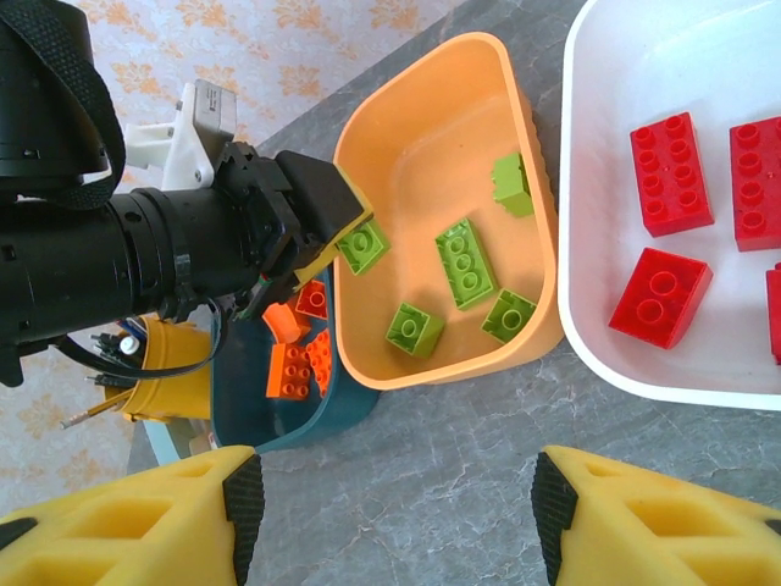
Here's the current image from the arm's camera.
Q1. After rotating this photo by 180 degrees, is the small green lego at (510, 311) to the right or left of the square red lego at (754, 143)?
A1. right

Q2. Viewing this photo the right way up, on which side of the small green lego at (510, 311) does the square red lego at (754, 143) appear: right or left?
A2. right

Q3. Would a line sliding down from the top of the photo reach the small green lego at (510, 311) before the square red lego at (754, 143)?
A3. no

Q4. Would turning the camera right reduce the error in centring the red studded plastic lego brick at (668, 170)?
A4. yes

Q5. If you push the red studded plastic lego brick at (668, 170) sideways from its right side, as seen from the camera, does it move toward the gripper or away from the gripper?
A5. toward the gripper

